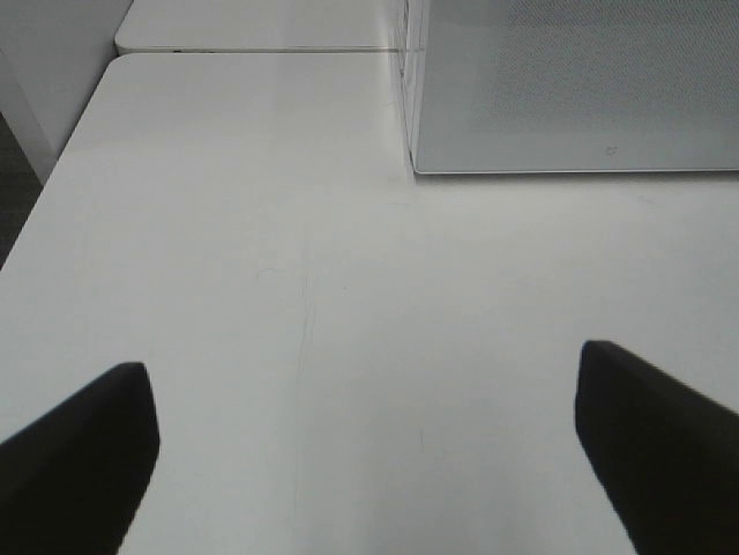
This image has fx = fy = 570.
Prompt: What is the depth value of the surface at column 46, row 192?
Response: The surface at column 46, row 192 sits about 55.0 cm away.

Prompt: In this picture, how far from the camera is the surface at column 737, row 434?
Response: Around 8.3 cm.

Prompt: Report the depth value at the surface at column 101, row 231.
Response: It's 51.3 cm away.

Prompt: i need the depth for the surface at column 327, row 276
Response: About 47.9 cm.

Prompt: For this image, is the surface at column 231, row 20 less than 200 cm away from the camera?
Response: Yes

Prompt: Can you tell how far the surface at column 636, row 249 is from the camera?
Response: 49.6 cm from the camera.

